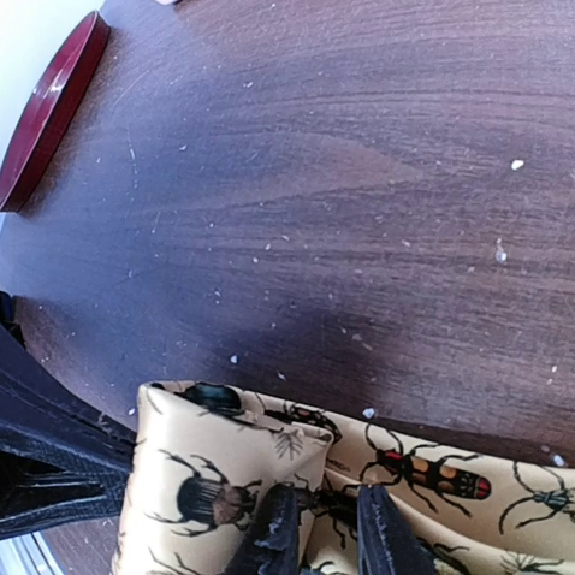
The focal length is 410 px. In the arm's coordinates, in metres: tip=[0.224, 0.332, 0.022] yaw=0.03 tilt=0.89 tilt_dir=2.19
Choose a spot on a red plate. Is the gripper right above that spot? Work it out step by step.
Red plate: at (57, 106)
Going straight down, the gripper lands at: (327, 503)
Offset right in the image ~ -0.313 m
Offset up in the image ~ 0.302 m
Image right, in the arm's axes = (cos(yaw), sin(yaw)) = (cos(0.03), sin(0.03)) = (1.000, 0.030)
Image up, in the arm's axes = (-sin(yaw), cos(yaw)) = (-0.030, 1.000)
Move = offset right * image right + offset up * image up = -0.313 * (1.000, 0.030) + 0.302 * (-0.030, 1.000) = (-0.322, 0.293) m
New position = tip + move = (0.224, 0.332) + (-0.322, 0.293) = (-0.098, 0.625) m
Length of the move = sqrt((-0.322)**2 + 0.293**2) = 0.435 m
Lined up (within 0.02 m)? 0.435 >= 0.02, so no
